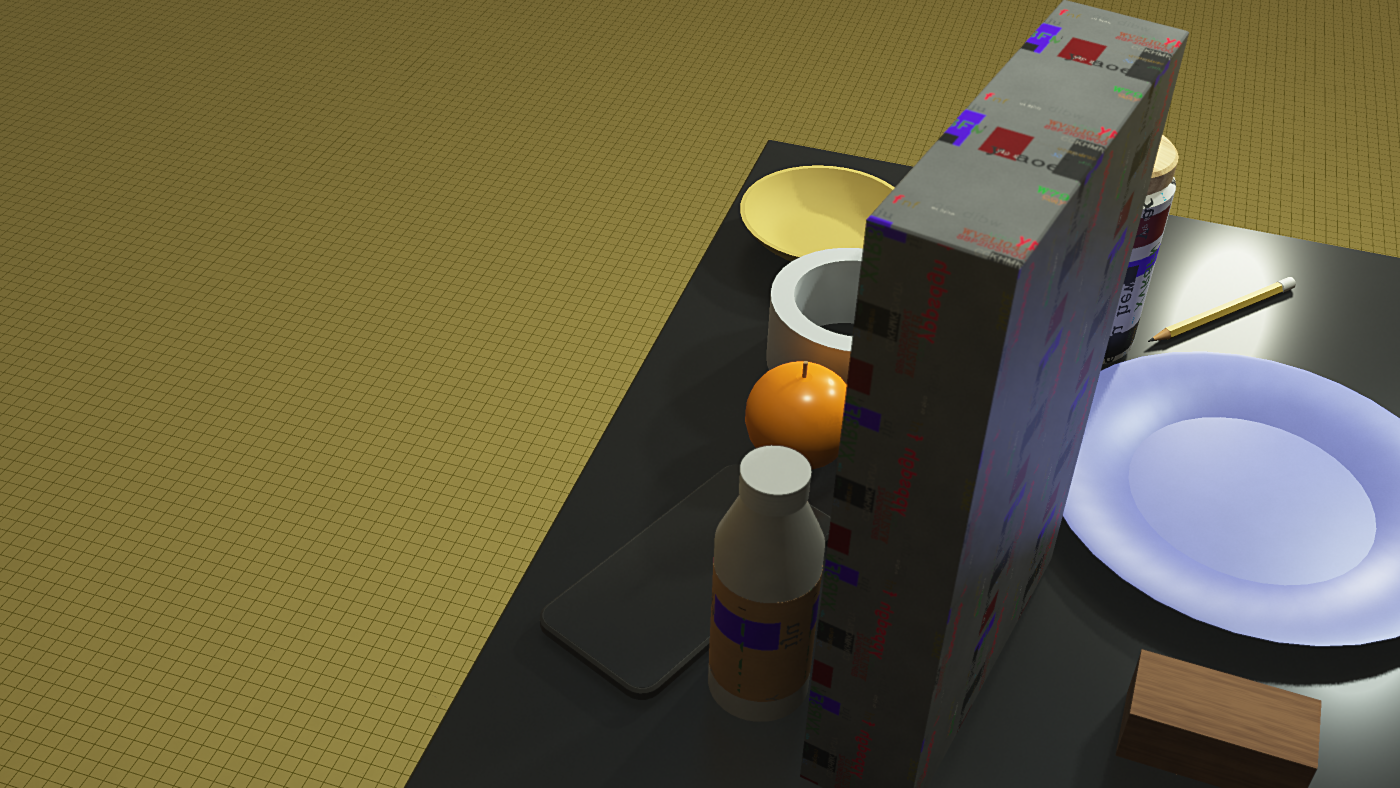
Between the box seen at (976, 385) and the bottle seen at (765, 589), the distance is 18.0 centimeters.
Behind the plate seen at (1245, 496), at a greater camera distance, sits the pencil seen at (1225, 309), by 12.7 centimeters.
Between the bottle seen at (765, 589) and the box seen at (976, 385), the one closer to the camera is the box.
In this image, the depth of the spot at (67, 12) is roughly 290.7 centimeters.
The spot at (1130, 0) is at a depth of 307.8 centimeters.
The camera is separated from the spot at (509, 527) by 186.5 centimeters.
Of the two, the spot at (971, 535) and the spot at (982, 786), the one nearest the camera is the spot at (971, 535).
